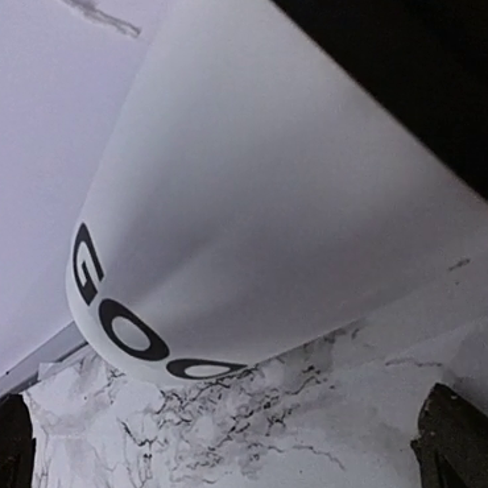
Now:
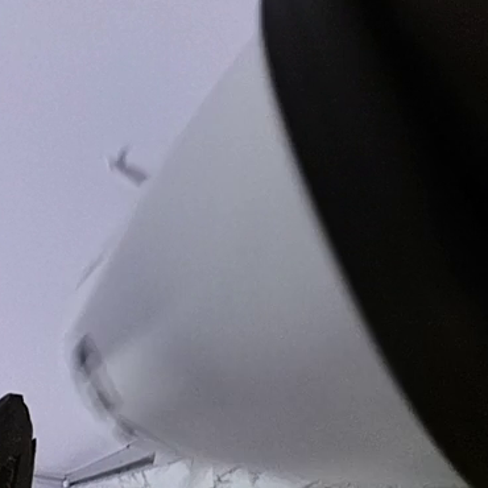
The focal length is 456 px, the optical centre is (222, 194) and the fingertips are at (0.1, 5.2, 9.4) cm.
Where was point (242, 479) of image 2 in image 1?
[137, 368]
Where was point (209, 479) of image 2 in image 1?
[102, 377]
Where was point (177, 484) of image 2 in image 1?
[66, 393]
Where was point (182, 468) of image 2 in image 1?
[71, 374]
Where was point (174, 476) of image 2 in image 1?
[62, 385]
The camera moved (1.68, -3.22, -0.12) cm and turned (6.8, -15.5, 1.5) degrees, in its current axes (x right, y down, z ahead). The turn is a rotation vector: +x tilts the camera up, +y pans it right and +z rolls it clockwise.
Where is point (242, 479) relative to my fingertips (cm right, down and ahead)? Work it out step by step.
Same point in image 1: (137, 368)
Lens distortion: too large to triangulate
Estimated depth ≈ 18.5 cm
Right of the camera ≈ 0.9 cm
Down from the camera ≈ 13.3 cm
Offset = (right, down, depth) − fingertips = (0.9, 13.3, 18.5) − (0.1, 5.2, 9.4) = (0.8, 8.1, 9.1) cm
Would the fingertips close on that exact spot? no
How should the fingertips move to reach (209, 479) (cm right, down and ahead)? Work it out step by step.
Same point in image 1: (102, 377)
Lens distortion: too large to triangulate
Estimated depth ≈ 21.5 cm
Right of the camera ≈ -0.7 cm
Down from the camera ≈ 15.5 cm
Offset = (right, down, depth) − fingertips = (-0.7, 15.5, 21.5) − (0.1, 5.2, 9.4) = (-0.8, 10.3, 12.1) cm
Would the fingertips close on that exact spot? no
